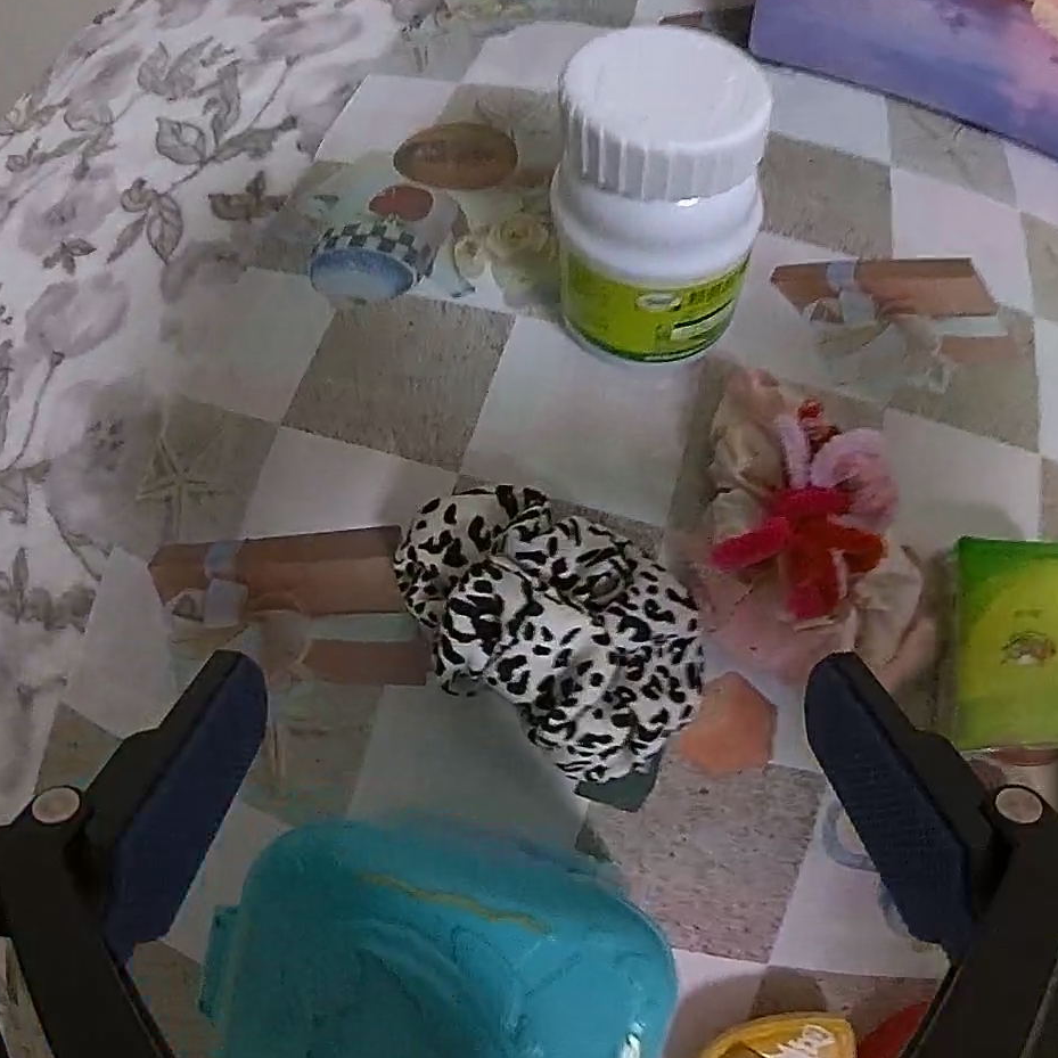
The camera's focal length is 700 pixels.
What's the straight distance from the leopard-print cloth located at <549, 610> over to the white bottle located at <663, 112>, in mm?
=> 119mm
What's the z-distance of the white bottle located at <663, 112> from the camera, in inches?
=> 5.5in
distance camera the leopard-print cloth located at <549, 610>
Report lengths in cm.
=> 16.6cm
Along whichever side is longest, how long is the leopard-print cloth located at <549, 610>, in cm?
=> 9.2cm
